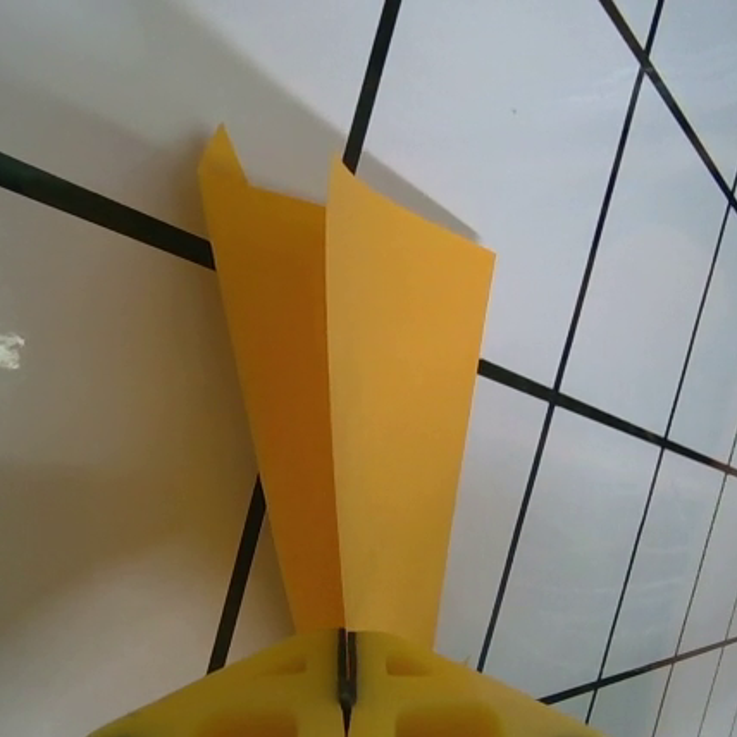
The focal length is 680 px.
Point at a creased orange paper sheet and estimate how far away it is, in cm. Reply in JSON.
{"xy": [353, 302], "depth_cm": 12.0}
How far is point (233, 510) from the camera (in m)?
0.12
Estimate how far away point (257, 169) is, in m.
0.11
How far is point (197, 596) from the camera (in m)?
0.12
